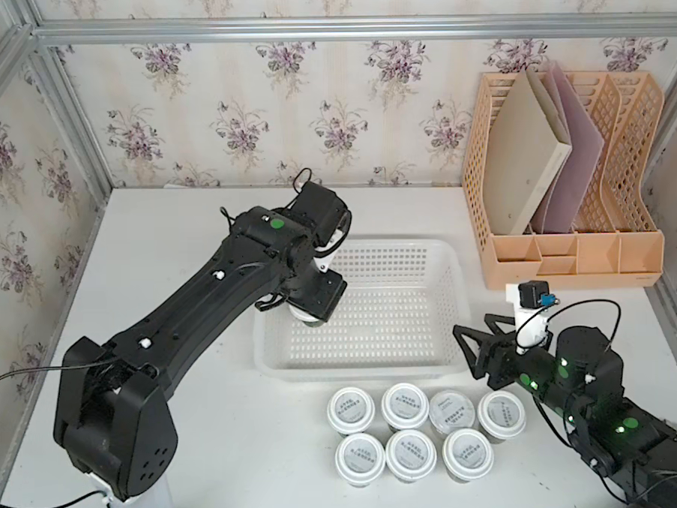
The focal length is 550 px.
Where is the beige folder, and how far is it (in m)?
(528, 127), 0.959 m
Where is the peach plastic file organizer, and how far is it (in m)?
(555, 164), 0.901 m
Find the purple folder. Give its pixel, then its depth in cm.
(558, 206), 105.4 cm
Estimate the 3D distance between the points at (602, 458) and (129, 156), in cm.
106.7
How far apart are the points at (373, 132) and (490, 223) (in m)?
0.320
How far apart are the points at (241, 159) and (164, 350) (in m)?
0.793
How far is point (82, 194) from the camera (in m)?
1.188
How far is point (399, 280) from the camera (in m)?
1.046
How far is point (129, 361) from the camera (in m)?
0.464
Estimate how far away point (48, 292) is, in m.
1.024
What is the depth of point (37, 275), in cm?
100.9
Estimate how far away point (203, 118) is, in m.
1.153
